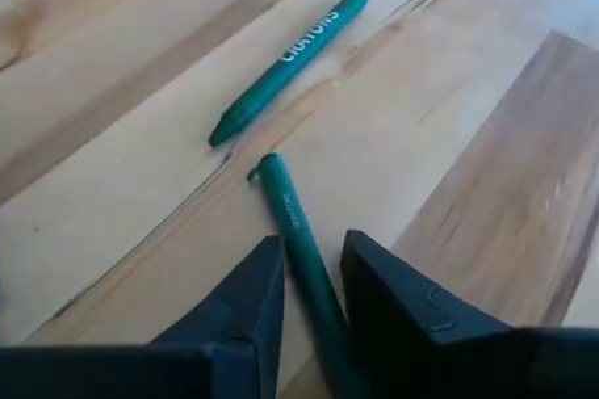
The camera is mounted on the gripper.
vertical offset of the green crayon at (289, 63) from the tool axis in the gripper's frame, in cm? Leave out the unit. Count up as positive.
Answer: 4.4
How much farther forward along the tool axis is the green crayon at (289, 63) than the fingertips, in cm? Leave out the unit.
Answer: 2.8
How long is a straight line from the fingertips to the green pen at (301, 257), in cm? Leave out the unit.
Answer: 1.4
